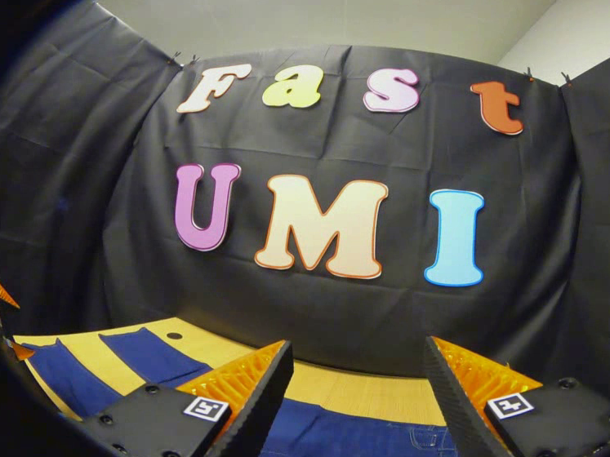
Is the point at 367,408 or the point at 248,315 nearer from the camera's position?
the point at 367,408

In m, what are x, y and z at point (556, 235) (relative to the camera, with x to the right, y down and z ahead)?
(0.810, 0.029, 0.556)

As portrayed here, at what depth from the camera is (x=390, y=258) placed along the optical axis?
0.642 metres

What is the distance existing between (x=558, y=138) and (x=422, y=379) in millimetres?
1090

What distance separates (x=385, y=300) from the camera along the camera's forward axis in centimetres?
63.3

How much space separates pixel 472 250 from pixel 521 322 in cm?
35.7

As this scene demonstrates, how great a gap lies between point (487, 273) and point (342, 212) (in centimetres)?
45.3

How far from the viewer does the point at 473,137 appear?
0.644 meters

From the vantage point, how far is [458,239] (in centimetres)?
61.0

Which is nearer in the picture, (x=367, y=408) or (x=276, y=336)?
(x=367, y=408)

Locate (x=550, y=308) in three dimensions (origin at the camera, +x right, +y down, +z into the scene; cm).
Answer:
(78.8, 31.5, 53.3)

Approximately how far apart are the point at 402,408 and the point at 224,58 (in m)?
1.627

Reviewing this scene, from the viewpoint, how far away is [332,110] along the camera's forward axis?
2.493ft

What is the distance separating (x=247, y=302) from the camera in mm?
718

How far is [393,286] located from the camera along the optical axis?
0.632m

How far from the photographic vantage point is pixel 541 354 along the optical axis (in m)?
0.510

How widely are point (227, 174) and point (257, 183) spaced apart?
0.379 ft

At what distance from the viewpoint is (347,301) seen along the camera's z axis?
25.72 inches

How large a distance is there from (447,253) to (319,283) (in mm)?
355

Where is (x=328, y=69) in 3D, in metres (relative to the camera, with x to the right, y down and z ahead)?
(0.052, -0.671, 0.807)
